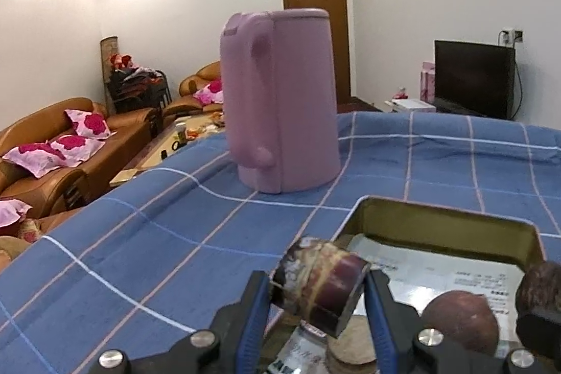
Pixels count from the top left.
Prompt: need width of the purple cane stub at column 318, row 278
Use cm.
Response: about 3.2 centimeters

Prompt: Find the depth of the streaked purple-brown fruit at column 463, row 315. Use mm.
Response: about 138 millimeters

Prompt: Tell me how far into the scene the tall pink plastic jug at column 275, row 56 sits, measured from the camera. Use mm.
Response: about 301 millimeters

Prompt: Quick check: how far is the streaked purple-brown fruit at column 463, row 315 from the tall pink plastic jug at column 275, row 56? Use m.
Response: about 0.289 meters

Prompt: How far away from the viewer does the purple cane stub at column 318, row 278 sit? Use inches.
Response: about 4.3 inches

